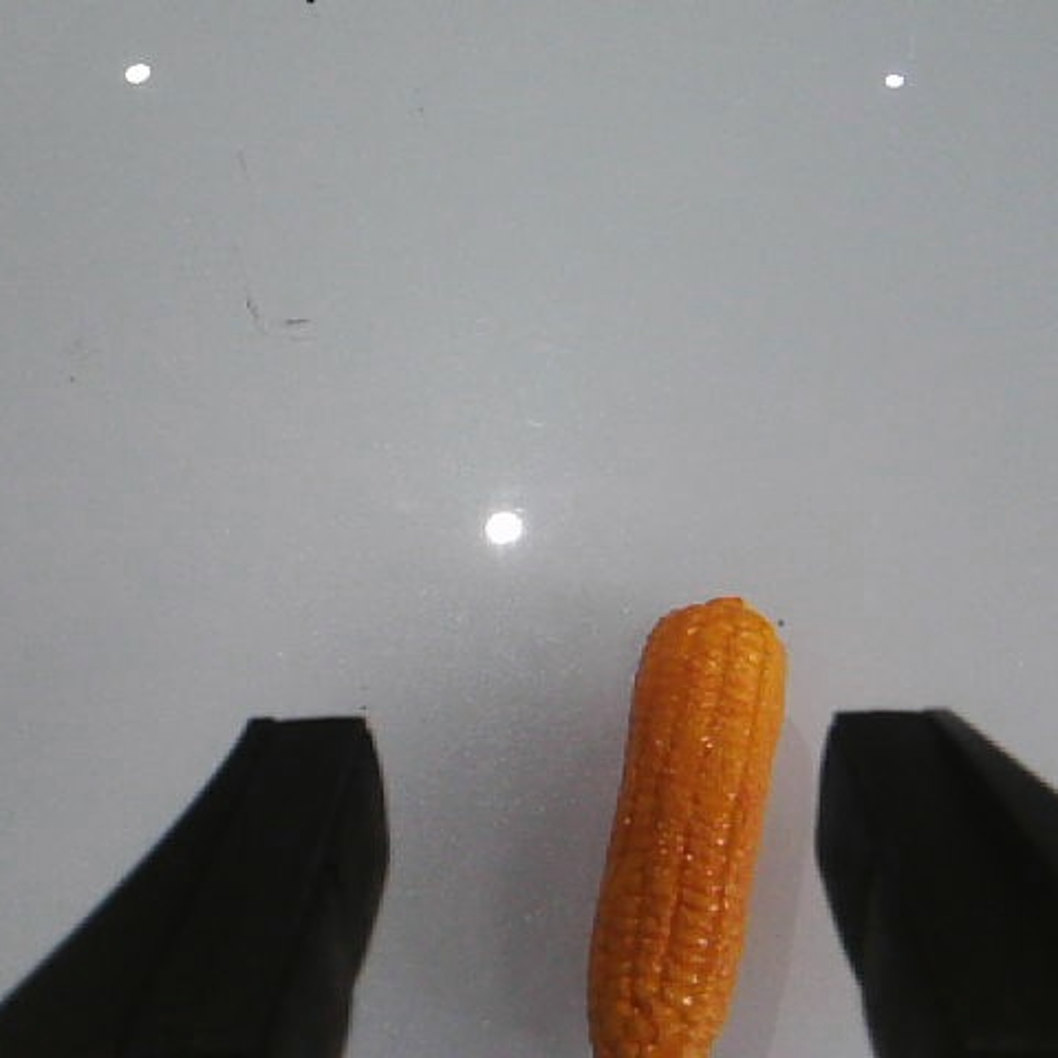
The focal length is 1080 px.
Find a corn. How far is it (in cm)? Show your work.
Pixel: (706, 706)
Edges: (616, 819), (760, 843)
Apparent span = √((760 - 616)² + (843 - 819)²) = 146 px
Physical span ≈ 3.9 cm
Distance from the camera = focal length × physical span / apparent span = 1080 × 3.9 / 146 = 28.8 cm
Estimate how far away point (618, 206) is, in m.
0.475
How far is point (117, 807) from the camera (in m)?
0.348
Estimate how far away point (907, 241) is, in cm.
44.9
